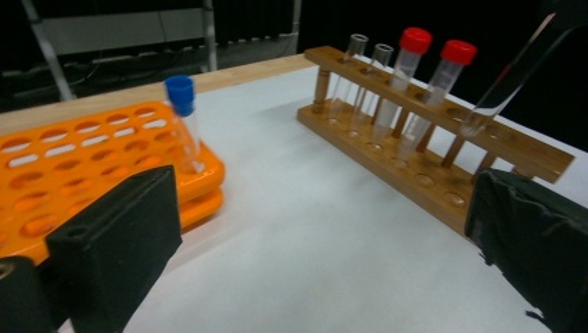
the spot at x=74, y=197 range from camera ... 18.2 cm
the spot at x=395, y=81 depth ... 25.5 cm
true distance the wooden rack at pixel x=429, y=167 to the spot at x=289, y=47 ... 231.4 cm
sensor-to-wooden rack at pixel x=429, y=167 distance ... 29.6 cm
less depth (the spot at x=174, y=261 vs the spot at x=289, y=47) ... The spot at x=174, y=261
foreground pick, the spot at x=280, y=197 vs the spot at x=205, y=101 ... The spot at x=280, y=197
the spot at x=273, y=89 distance to camera ... 42.7 cm
